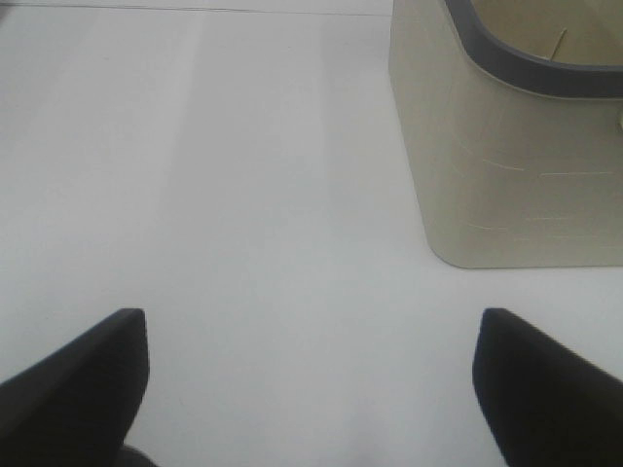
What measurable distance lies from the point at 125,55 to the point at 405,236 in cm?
43.3

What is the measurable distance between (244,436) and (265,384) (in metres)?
0.036

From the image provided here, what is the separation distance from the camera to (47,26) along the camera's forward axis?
67.2 cm

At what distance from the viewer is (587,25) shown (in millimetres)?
522

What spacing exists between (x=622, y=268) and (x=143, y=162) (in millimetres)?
448

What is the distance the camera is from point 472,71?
0.280 m

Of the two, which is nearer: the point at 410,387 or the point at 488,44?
the point at 488,44

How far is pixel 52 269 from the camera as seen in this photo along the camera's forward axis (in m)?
0.416

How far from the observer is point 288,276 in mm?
408

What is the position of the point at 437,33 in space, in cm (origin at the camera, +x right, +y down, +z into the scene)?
(9.0, -13.1, 35.1)

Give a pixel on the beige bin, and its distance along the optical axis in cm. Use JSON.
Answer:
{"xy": [506, 185], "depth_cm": 32.0}

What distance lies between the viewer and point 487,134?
0.967 feet

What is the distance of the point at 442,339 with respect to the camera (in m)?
0.370

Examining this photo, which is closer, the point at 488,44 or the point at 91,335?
the point at 91,335

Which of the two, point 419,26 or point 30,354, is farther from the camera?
point 419,26

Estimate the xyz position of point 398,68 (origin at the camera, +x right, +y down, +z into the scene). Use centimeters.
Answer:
(9.2, -15.8, 52.0)

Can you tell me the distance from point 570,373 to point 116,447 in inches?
3.57

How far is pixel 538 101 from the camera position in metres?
0.262
